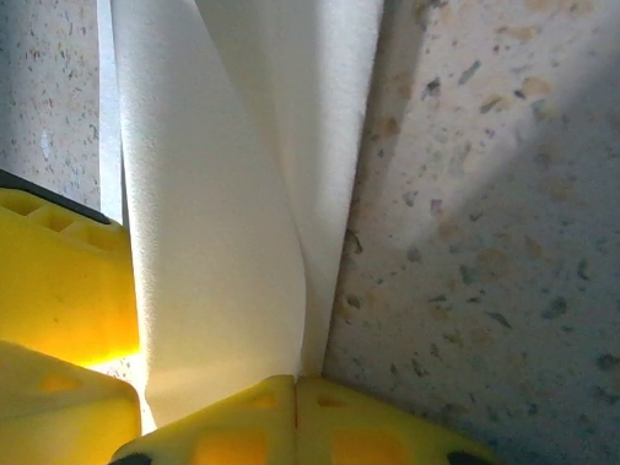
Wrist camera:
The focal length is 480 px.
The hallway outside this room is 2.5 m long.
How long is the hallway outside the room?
2.5 m
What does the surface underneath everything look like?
Pale, speckled, stone-like surface
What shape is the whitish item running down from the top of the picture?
It is a long, folded strip that narrows toward the bottom on its right side.
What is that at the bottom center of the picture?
It looks like the yellow jaws of the gripper, meeting in the middle.
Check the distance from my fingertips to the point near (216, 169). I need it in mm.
47
